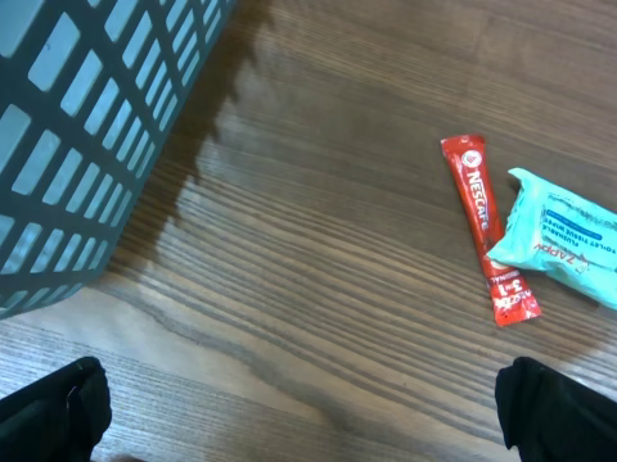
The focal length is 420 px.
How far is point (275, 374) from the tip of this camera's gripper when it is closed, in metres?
0.229

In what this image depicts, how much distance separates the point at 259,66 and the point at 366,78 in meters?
0.090

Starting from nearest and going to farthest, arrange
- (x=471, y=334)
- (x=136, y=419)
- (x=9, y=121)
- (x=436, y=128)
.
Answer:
1. (x=9, y=121)
2. (x=136, y=419)
3. (x=471, y=334)
4. (x=436, y=128)

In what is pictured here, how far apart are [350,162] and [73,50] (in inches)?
8.58

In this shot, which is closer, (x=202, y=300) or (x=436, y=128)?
(x=202, y=300)

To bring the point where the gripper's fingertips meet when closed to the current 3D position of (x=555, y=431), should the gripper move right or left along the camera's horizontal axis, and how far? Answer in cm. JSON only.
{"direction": "right", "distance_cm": 4.8}

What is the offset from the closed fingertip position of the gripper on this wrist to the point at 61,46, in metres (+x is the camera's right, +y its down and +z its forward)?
(-0.088, -0.100, 0.054)

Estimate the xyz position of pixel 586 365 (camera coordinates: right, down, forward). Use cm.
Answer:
(21.9, 10.6, 32.4)

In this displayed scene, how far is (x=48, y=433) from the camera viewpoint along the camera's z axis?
75mm

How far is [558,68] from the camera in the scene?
1.178 ft

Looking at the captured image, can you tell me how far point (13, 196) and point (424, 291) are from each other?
0.269 metres

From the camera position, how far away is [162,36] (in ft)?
0.741

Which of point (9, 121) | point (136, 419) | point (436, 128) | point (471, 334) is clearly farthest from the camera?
point (436, 128)

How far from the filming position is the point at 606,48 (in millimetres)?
364

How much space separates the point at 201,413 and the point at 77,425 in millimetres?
241

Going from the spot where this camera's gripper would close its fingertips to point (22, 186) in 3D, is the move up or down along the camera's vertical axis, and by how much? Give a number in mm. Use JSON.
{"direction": "up", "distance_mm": 52}

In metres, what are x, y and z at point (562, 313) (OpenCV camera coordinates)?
(0.202, 0.066, 0.328)

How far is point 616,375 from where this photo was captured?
32.4cm

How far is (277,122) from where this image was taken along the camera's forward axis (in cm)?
33.8

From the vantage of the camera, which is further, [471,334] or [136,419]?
[471,334]

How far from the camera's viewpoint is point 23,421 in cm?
6.9

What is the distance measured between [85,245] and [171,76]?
120 mm

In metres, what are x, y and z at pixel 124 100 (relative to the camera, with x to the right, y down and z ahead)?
(-0.096, -0.068, 0.218)

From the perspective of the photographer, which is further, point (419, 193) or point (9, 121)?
point (419, 193)

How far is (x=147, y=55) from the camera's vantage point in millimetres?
218

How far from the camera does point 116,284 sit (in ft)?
1.027

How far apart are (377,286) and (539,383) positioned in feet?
0.785
